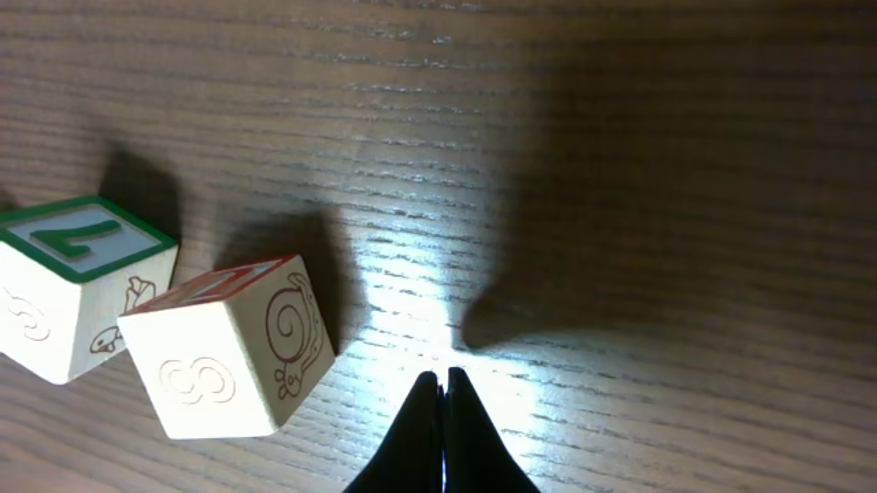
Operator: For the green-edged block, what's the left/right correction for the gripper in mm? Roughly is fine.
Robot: Left: 86 mm.
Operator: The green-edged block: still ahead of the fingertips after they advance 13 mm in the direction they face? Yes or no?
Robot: Yes.
